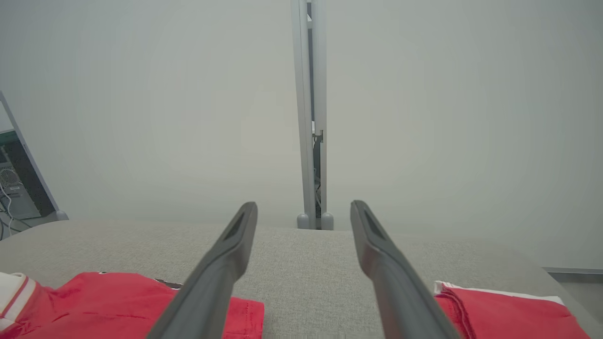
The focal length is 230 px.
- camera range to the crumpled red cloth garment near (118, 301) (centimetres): 21.1
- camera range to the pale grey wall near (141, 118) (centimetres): 68.5
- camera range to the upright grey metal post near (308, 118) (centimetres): 62.6
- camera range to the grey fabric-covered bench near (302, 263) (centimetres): 35.2
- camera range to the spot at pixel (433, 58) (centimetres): 52.0
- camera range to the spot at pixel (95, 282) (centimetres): 25.3
